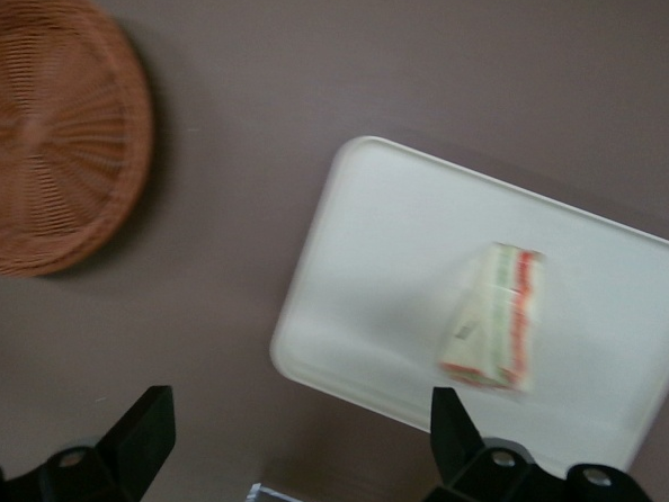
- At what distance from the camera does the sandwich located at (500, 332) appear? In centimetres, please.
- 38.0 centimeters.
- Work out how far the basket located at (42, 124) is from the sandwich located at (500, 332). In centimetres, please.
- 50.2 centimeters.
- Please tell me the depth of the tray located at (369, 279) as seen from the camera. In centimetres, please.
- 44.4 centimeters.
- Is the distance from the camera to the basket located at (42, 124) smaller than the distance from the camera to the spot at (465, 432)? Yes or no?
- No.
